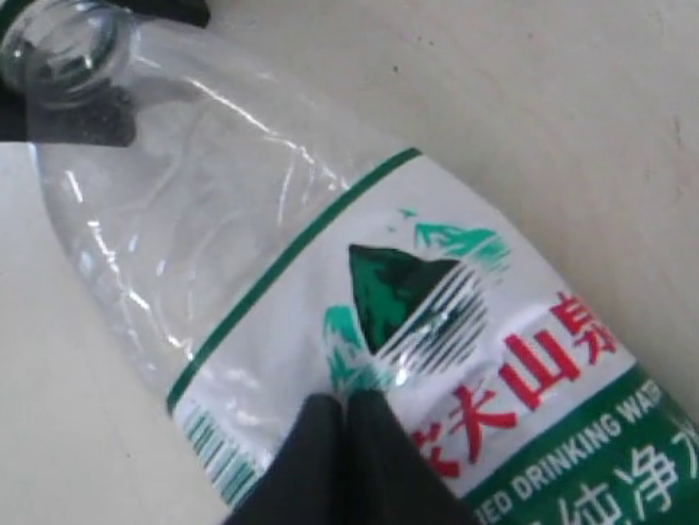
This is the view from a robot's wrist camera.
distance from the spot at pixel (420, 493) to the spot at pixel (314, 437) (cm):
1.9
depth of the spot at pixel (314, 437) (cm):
9.9
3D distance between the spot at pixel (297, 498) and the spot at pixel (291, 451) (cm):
1.2
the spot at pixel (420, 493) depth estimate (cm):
8.5
